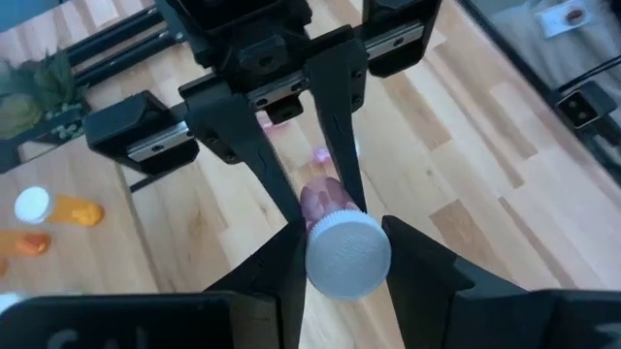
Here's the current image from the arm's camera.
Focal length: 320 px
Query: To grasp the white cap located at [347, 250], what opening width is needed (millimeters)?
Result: approx. 25 mm
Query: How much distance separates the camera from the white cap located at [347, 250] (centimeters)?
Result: approx. 9 cm
